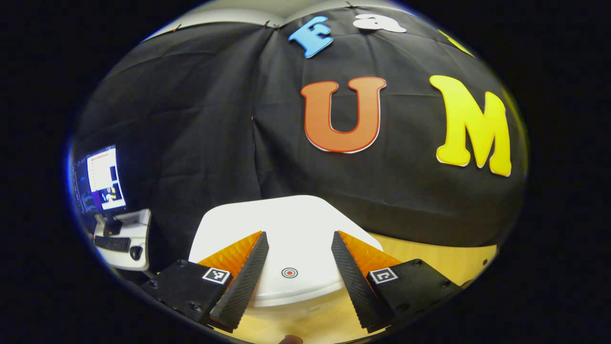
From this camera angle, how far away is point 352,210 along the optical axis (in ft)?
1.593

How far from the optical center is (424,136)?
29.6 cm

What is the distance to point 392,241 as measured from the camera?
408mm

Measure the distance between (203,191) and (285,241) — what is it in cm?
63.5

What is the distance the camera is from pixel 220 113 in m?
0.573

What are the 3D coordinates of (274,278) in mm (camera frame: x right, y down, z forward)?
(-26, 100, 103)

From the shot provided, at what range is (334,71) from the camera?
15.64 inches

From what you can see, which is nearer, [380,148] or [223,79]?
[380,148]

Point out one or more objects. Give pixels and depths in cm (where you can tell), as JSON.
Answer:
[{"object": "monitor", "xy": [100, 179]}, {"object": "small white side desk", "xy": [126, 234]}, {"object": "lid", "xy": [296, 224], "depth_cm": 18.4}]

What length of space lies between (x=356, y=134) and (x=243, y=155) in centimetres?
51.6

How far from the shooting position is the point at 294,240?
156mm

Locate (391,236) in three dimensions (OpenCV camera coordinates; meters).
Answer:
(0.303, 0.237, 0.433)

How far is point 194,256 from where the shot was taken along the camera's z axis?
0.355 ft

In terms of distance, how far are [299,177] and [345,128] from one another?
0.272 m

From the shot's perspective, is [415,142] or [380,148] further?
[380,148]

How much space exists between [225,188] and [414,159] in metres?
0.753

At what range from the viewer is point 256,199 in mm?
745
